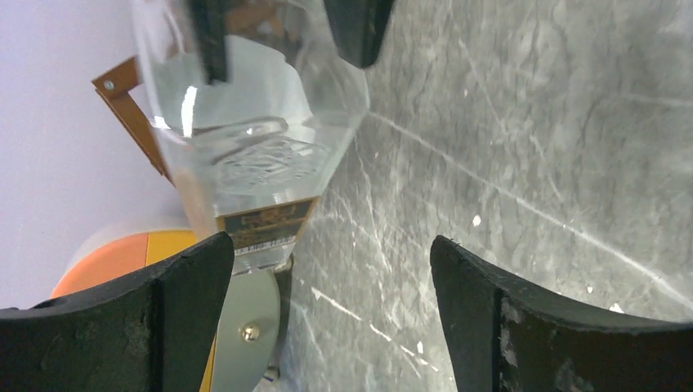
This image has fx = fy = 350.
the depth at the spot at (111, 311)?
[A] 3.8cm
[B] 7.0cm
[B]
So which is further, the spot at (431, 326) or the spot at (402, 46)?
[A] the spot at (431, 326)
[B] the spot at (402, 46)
[B]
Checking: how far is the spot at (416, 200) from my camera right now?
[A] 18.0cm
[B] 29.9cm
[B]
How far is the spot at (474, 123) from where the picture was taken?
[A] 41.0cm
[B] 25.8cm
[B]
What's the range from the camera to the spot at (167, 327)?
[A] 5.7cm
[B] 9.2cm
[B]
